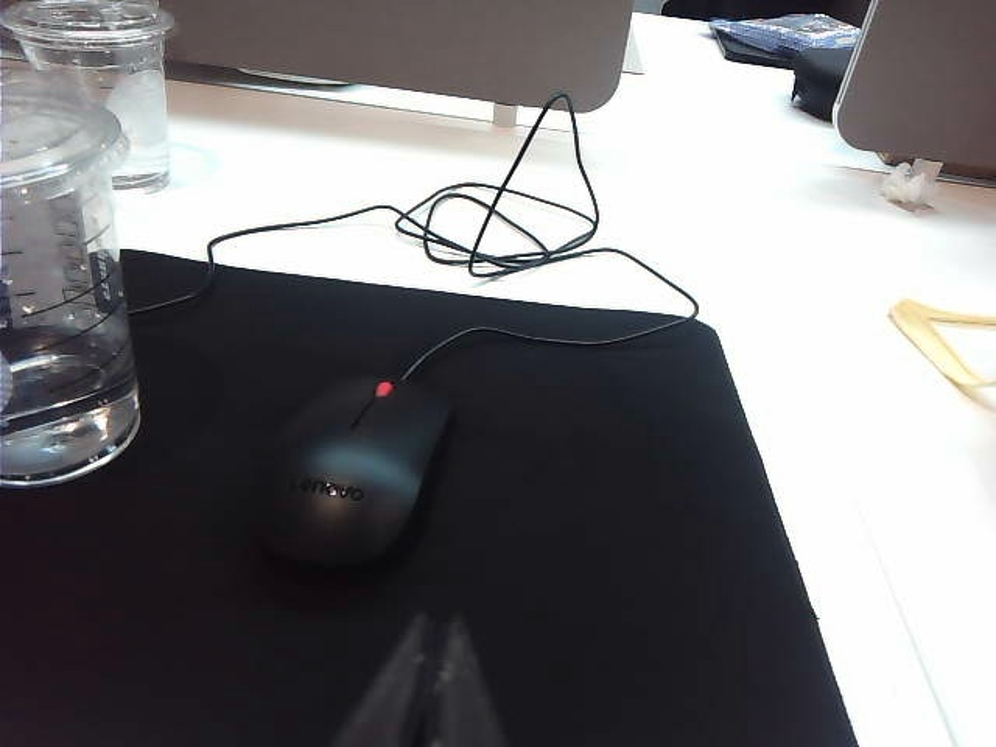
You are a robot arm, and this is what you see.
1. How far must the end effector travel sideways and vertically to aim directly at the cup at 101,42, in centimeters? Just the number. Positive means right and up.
[-23.4, +2.9]
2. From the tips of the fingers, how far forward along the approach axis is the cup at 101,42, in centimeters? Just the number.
38.3
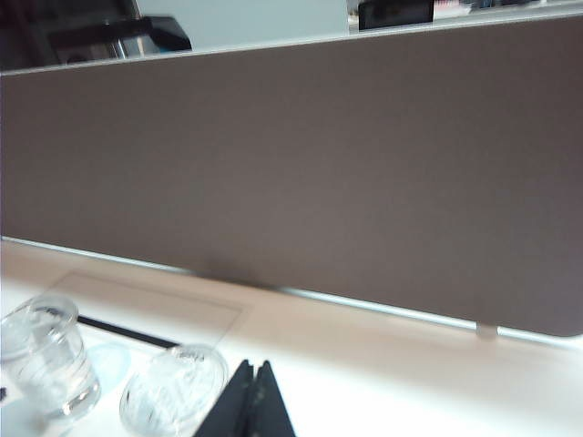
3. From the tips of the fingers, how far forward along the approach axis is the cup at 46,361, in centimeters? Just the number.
22.6
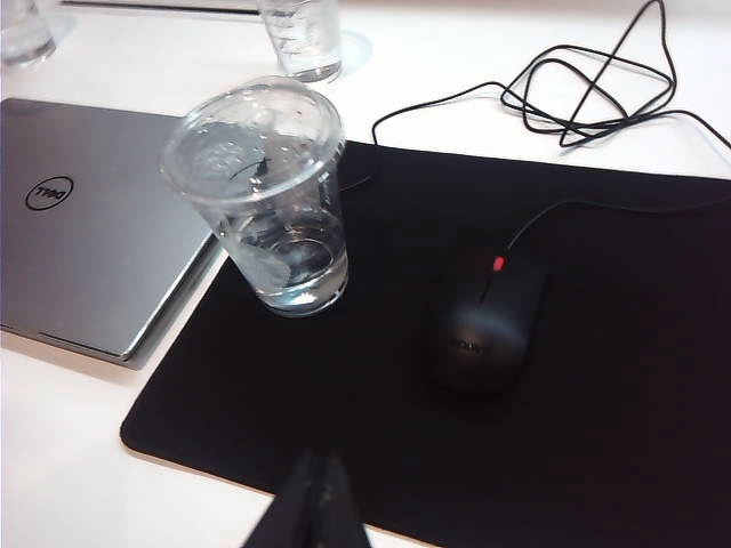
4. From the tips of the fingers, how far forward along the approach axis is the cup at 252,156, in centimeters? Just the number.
19.8
